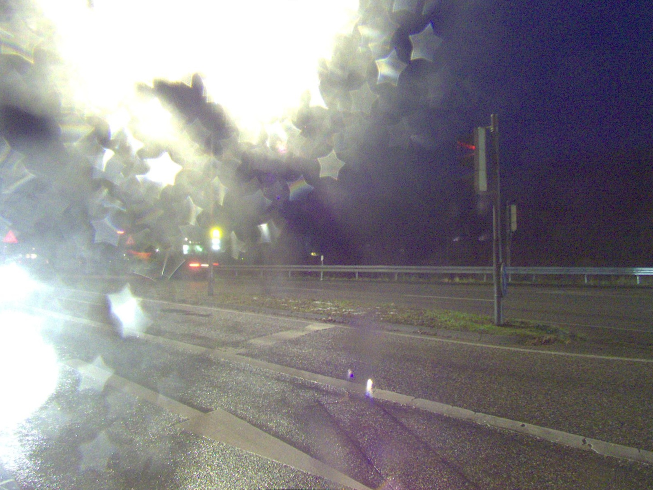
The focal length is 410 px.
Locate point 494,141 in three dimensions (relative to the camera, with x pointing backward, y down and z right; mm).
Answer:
(-7442, -1767, 2954)

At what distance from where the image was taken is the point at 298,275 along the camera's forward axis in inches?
1034

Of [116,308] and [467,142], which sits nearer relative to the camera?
[467,142]

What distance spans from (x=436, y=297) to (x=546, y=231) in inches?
647

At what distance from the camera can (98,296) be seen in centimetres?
1334

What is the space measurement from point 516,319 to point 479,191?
2353mm

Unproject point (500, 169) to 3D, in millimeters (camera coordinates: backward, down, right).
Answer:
(-7326, -1271, 3011)

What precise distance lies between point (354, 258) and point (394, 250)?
3.75 m

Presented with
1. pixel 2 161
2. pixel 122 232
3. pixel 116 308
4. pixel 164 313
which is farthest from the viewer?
pixel 122 232

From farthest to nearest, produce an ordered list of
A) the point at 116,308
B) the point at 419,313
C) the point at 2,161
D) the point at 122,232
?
1. the point at 122,232
2. the point at 2,161
3. the point at 116,308
4. the point at 419,313

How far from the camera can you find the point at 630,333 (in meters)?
7.07

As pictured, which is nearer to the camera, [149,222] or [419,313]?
[419,313]

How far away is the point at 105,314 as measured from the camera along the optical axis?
30.9ft

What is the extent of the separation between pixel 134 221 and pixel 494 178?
98.6 feet

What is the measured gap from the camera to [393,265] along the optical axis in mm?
23429

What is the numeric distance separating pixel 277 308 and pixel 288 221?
148 feet

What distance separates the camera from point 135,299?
12252mm

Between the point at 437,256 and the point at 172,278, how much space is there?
15.4m

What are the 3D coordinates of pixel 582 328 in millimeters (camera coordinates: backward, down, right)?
(-7427, 1402, 4410)

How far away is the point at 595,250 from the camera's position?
1051 inches

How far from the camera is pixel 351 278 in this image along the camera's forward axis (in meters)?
23.0

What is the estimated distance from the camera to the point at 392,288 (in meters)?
16.1

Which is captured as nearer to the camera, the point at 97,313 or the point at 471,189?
the point at 471,189
